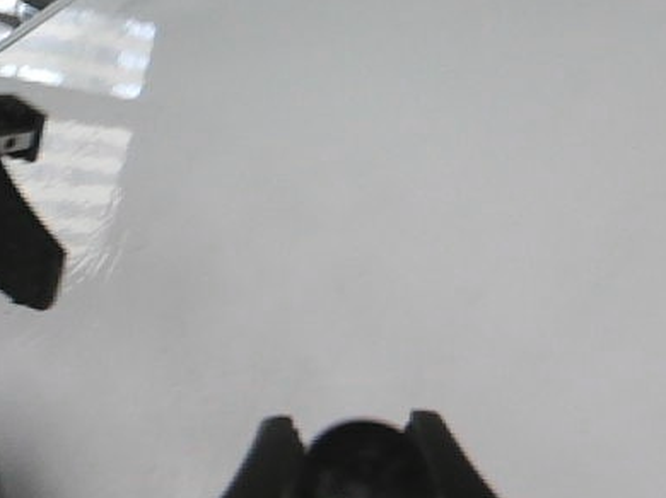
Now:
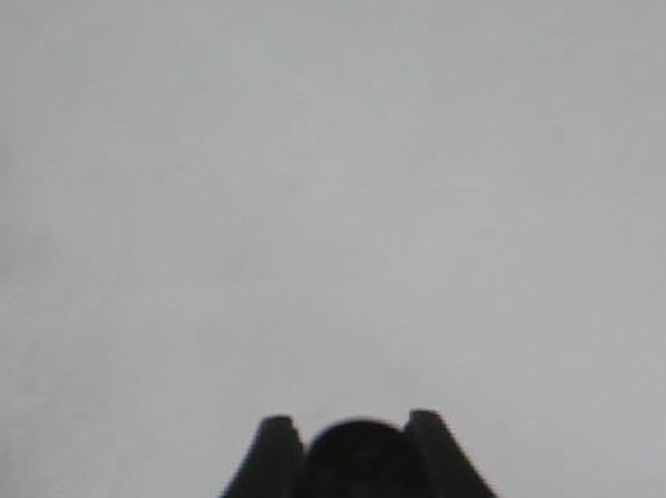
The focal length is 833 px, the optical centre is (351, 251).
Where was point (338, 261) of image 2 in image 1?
[520, 381]
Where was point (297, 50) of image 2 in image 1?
[473, 154]
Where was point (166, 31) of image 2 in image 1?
[342, 136]
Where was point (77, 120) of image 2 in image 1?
[256, 224]
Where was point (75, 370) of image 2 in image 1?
hidden
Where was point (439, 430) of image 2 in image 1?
on the gripper
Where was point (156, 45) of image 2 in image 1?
[332, 149]
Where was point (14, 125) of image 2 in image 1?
[198, 228]
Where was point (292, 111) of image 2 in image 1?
[468, 217]
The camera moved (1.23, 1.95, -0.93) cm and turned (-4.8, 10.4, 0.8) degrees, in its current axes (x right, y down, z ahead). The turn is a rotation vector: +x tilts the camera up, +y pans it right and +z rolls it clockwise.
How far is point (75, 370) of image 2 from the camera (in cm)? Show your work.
Same point in image 1: hidden, so can't triangulate
Depth ≈ 37.7 cm
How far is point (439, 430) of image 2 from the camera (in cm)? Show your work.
Same point in image 1: it moves with the camera, so can't triangulate
Depth ≈ 10.6 cm
